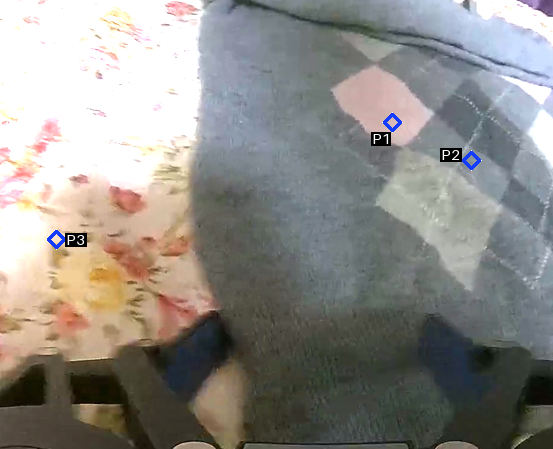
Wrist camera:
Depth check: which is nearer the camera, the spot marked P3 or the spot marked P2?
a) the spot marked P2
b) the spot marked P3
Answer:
b)
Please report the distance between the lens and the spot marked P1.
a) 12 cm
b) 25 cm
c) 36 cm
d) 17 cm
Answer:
b)
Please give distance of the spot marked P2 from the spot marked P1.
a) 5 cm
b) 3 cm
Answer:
a)
